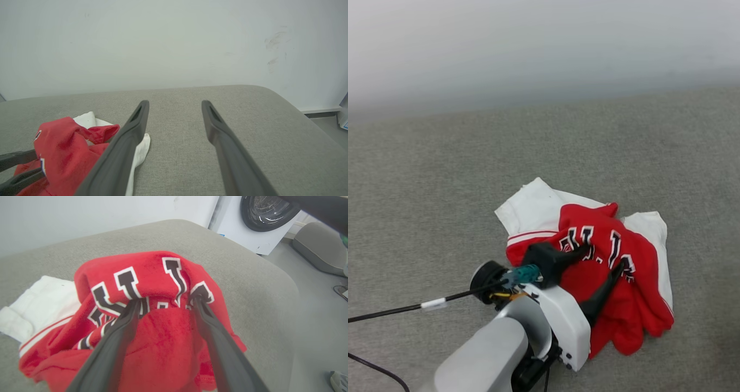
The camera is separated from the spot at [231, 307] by 24.2 centimetres.
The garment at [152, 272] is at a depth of 10.2 centimetres.
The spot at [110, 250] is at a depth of 27.8 centimetres.
